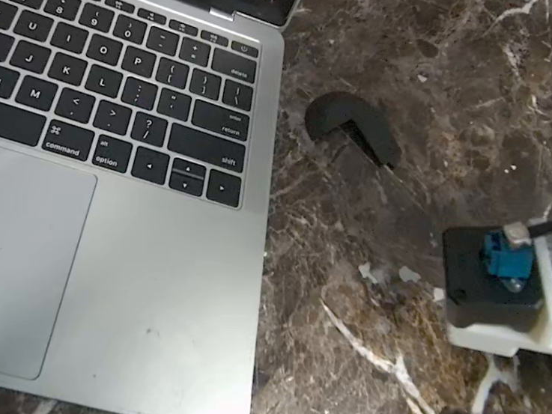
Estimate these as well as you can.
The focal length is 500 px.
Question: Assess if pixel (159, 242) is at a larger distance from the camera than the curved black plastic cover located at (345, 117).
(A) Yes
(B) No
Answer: (B)

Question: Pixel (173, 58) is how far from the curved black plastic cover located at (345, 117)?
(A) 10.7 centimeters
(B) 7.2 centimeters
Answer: (A)

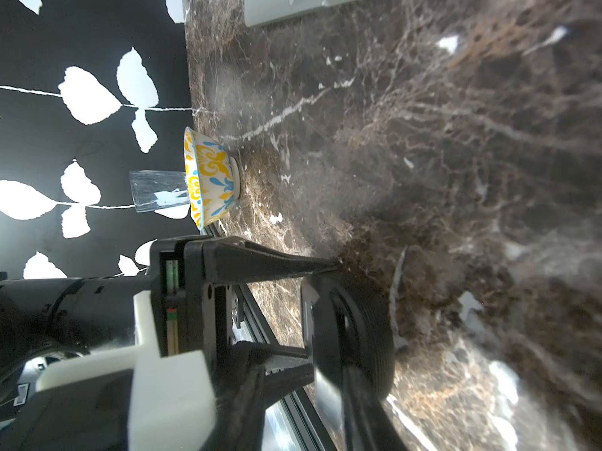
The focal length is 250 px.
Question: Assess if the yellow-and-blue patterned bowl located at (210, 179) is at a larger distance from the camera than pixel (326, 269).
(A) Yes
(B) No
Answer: (A)

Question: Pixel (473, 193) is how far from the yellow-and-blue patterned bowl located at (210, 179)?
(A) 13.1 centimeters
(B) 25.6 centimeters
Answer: (B)

